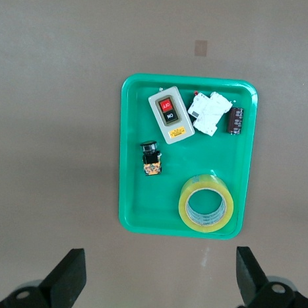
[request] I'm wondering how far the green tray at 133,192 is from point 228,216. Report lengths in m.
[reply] 0.207 meters
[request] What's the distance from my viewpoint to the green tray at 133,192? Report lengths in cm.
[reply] 56.3 centimeters
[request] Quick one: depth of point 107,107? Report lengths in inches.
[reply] 21.3 inches
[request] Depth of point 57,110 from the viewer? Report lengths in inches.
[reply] 21.9 inches
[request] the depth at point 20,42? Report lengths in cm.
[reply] 53.9 centimeters
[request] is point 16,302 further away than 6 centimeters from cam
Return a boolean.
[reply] True
